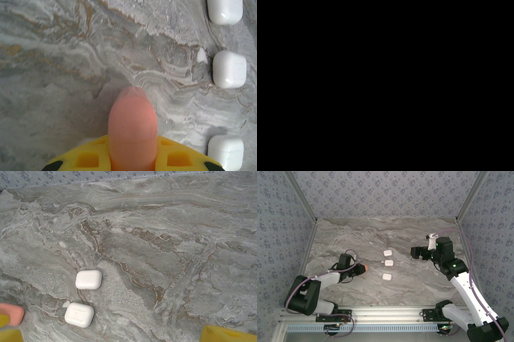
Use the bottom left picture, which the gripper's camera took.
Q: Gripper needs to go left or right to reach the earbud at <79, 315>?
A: I'm going with left.
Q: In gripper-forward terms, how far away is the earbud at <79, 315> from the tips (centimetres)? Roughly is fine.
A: Close to 21 cm.
